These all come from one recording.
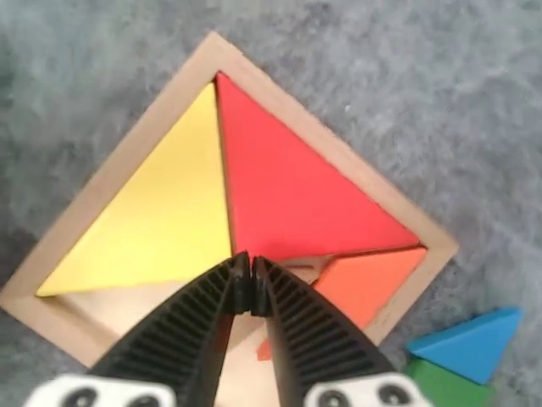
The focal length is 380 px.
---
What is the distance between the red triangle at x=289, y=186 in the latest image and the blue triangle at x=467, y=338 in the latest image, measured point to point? About 9.5 centimeters apart.
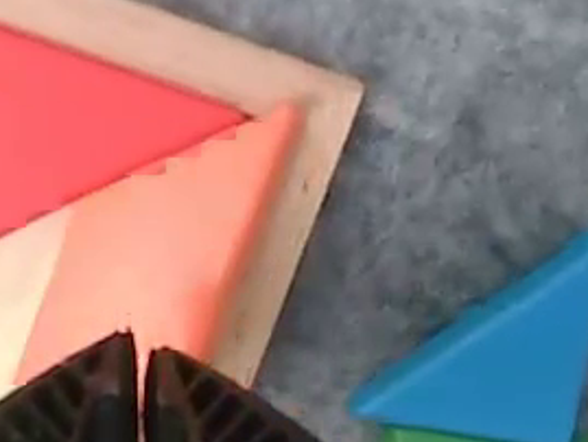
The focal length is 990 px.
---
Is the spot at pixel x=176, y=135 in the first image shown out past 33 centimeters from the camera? No.
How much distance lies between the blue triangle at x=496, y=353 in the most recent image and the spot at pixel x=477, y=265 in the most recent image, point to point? Looks like 1.4 centimeters.
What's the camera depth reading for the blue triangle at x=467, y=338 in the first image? 15.4 centimeters.
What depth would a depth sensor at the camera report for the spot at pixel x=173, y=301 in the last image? Approximately 14.6 centimeters.
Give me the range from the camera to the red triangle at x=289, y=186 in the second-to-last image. The depth is 13.8 centimeters.
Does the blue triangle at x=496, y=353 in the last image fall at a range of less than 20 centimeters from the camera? Yes.
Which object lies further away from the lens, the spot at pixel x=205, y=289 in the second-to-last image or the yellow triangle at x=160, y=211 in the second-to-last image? The more distant is the yellow triangle at x=160, y=211 in the second-to-last image.
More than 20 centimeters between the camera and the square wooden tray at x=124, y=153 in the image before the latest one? No.
